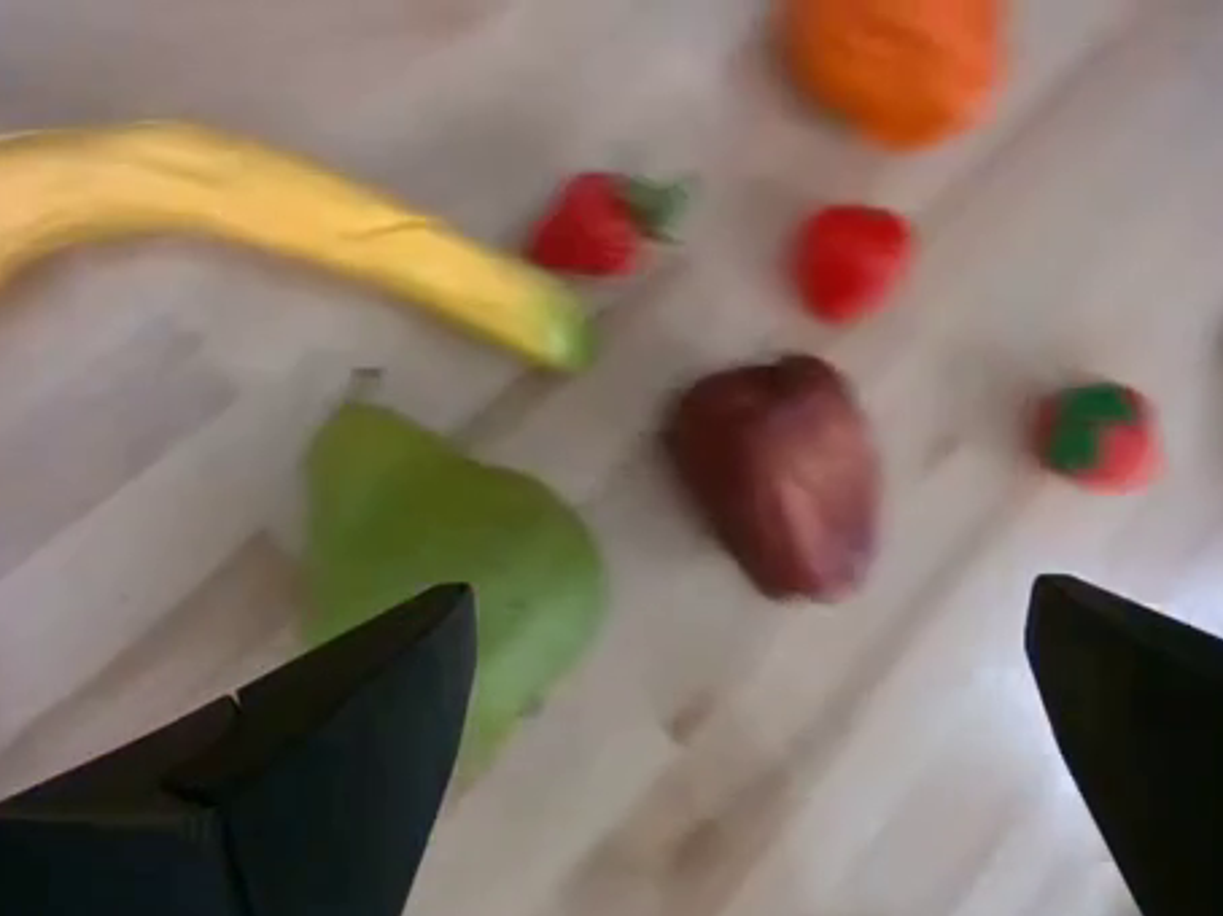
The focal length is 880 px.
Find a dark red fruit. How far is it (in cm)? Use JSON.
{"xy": [774, 472], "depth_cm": 24.7}
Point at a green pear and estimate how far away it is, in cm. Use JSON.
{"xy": [440, 556], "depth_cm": 20.7}
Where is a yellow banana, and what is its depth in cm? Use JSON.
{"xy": [184, 208], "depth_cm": 20.5}
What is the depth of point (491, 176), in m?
0.268
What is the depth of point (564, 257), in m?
0.263
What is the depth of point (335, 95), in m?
0.248
